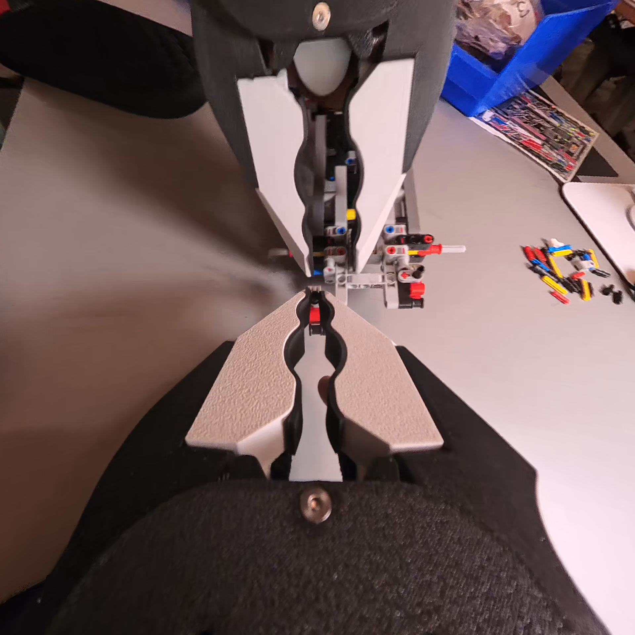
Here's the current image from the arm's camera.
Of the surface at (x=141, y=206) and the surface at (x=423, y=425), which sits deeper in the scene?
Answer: The surface at (x=141, y=206), by depth.
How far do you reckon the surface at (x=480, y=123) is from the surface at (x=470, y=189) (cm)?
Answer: My estimate is 14.7 centimetres.
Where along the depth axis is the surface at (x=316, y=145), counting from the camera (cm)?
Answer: 18.6 centimetres from the camera.
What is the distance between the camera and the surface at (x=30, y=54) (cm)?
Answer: Looks like 22.4 centimetres.
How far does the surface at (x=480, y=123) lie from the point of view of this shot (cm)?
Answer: 36.1 centimetres from the camera.
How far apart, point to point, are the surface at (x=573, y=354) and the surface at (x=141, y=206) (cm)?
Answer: 36.8 centimetres
